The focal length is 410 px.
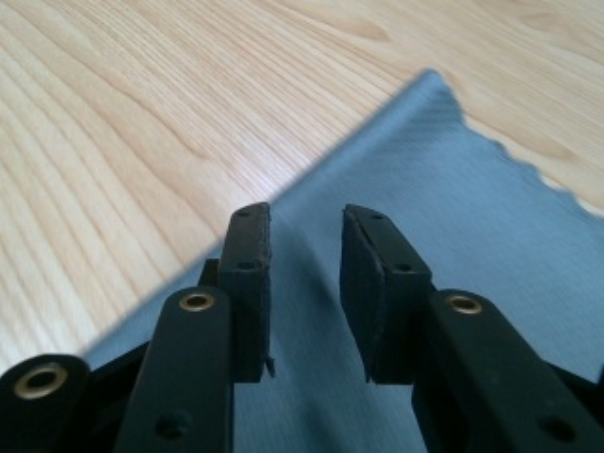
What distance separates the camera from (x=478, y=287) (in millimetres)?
125

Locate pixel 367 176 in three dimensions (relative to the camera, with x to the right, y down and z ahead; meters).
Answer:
(0.022, -0.017, 0.141)

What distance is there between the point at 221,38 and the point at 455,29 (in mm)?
100

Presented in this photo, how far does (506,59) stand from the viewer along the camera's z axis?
17.3 centimetres

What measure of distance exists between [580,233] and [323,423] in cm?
10.1

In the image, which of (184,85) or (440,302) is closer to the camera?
(440,302)

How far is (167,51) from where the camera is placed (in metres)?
0.165

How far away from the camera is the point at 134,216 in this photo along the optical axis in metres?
0.130

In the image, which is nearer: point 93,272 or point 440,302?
point 440,302

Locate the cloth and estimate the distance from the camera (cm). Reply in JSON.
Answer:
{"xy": [440, 218], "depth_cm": 13.5}

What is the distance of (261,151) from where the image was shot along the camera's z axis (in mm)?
144

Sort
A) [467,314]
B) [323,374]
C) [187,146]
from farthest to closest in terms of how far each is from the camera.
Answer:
[187,146], [323,374], [467,314]

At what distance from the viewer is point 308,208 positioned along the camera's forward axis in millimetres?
120

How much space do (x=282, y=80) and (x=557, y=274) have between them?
4.56 inches

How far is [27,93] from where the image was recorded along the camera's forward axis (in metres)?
0.152

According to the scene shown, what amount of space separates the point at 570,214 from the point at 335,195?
78 millimetres

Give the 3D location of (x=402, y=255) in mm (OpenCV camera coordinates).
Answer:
(19, 6, 79)

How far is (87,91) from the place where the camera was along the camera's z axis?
0.153 metres
